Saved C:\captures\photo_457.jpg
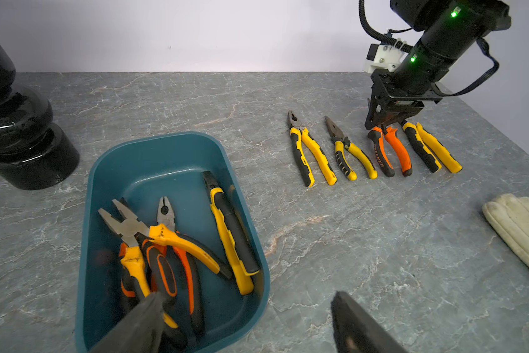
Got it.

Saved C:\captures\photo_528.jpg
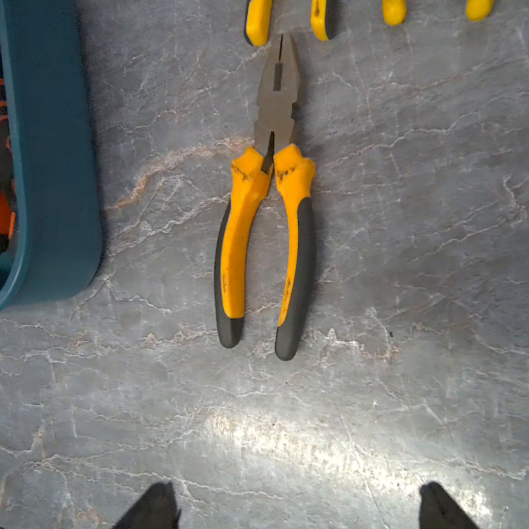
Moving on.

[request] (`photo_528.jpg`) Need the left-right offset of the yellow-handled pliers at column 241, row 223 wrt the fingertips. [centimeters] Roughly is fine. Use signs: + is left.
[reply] +3
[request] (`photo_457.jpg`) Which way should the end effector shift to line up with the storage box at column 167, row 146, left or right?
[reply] left
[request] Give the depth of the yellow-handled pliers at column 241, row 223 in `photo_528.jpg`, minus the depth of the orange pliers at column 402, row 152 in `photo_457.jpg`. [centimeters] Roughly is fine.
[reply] -18
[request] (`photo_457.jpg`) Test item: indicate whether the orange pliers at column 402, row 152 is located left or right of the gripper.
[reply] right
